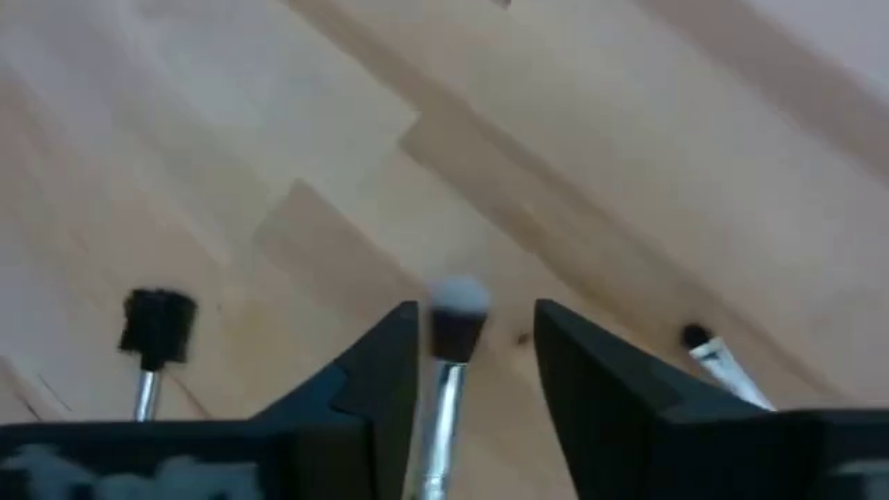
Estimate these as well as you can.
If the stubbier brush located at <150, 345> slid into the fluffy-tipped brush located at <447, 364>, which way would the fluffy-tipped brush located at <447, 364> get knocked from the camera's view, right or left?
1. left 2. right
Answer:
2
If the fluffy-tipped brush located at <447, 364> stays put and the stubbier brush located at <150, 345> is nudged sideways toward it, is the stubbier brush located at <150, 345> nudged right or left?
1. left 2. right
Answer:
2
